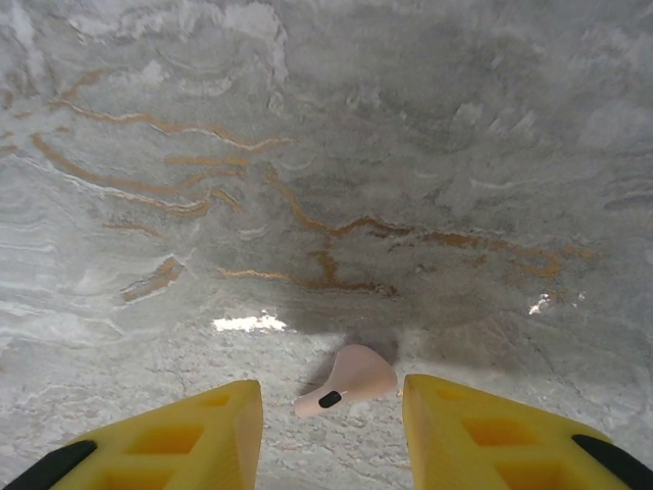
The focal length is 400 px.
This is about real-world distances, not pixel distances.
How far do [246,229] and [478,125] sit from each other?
0.060m

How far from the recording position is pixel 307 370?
11.3 centimetres

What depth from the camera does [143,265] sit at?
11.3 centimetres

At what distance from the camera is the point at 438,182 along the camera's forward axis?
90 millimetres

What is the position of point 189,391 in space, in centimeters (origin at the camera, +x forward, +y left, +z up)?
(12.5, 4.4, -4.6)

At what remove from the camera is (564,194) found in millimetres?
85

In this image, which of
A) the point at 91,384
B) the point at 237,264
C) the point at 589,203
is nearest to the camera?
the point at 589,203

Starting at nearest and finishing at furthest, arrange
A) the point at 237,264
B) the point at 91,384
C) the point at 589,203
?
the point at 589,203 → the point at 237,264 → the point at 91,384

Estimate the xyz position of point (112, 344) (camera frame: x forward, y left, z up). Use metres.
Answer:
(0.125, 0.068, -0.031)

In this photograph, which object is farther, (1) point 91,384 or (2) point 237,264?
(1) point 91,384

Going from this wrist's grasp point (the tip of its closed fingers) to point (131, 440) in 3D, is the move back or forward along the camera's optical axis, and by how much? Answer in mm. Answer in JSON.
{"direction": "back", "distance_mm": 29}

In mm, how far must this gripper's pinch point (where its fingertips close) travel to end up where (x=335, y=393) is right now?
3

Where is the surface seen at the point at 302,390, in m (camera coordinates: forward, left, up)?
(0.116, 0.007, -0.042)

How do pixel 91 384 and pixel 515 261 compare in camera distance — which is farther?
pixel 91 384

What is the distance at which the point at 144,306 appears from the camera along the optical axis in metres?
0.118

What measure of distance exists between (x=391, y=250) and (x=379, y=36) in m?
0.047

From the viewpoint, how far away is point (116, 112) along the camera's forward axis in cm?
10.0

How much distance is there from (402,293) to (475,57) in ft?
0.180

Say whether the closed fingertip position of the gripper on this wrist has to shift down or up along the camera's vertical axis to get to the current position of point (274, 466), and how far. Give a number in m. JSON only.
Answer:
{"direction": "down", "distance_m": 0.036}

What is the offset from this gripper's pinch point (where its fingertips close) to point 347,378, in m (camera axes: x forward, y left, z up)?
(0.006, -0.004, 0.002)

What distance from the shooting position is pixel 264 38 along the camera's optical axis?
8.7 centimetres

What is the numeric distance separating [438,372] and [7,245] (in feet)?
0.436

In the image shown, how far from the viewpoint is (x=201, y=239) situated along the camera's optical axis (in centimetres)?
10.6

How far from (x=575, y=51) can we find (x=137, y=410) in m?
0.156

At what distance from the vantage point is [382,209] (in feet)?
0.309

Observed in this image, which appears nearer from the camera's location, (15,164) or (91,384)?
(15,164)

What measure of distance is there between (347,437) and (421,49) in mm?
105
